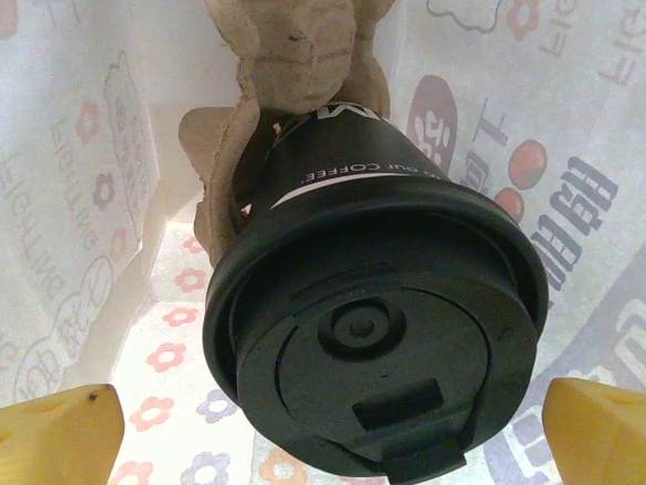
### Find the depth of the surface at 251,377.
Approximately 98 millimeters.

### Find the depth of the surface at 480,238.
Approximately 98 millimeters.

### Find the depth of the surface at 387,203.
Approximately 90 millimeters.

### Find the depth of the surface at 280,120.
Approximately 148 millimeters.

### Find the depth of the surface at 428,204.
Approximately 90 millimeters.

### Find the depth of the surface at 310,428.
Approximately 111 millimeters.

